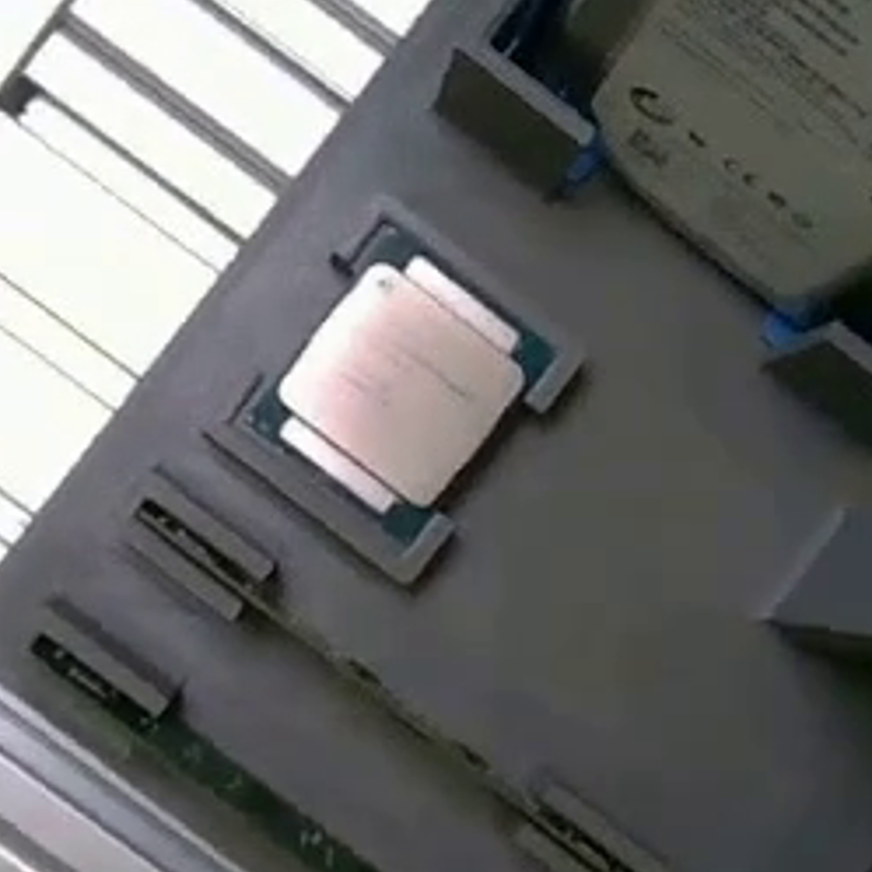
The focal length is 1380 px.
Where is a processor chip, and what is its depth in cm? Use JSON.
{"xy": [397, 383], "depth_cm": 29.4}
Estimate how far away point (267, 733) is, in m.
0.312
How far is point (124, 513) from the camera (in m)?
0.289
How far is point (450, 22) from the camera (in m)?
0.307
